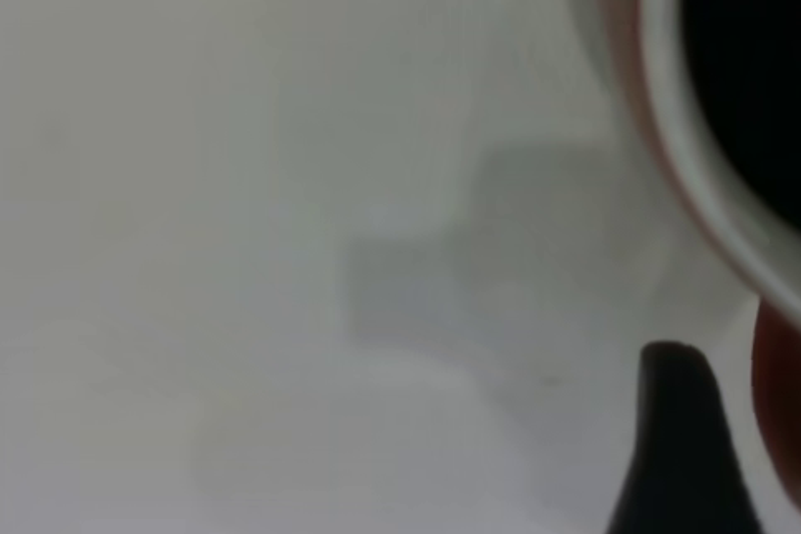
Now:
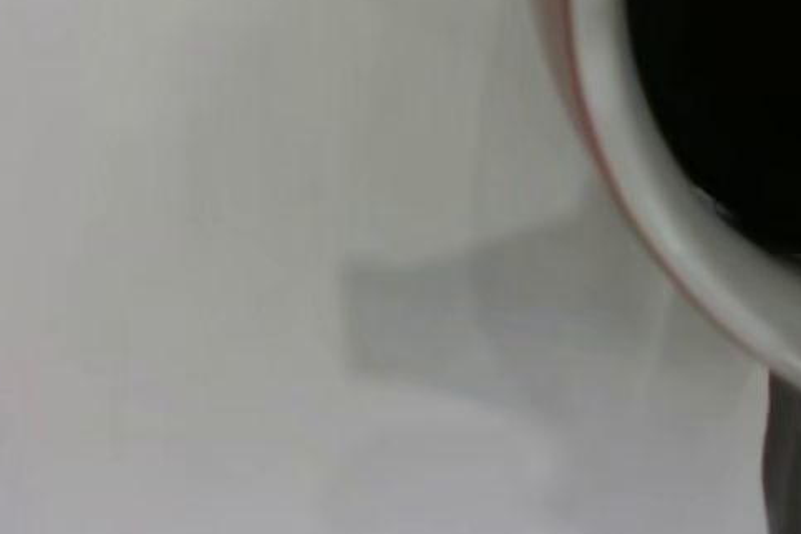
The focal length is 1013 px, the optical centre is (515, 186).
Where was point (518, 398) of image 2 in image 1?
out of view
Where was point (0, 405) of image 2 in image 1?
out of view
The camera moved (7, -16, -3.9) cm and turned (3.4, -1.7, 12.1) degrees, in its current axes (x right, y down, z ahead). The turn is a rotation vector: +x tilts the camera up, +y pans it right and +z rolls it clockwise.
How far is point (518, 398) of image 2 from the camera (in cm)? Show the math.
Same point in image 1: out of view, so can't triangulate
Depth ≈ 20.7 cm
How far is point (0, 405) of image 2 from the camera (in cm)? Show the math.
Same point in image 1: out of view, so can't triangulate
Depth ≈ 21.9 cm
